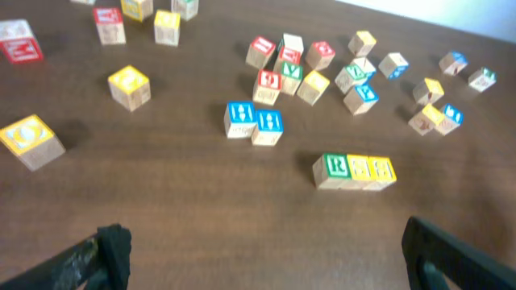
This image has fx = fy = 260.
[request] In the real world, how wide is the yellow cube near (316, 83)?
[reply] 3 centimeters
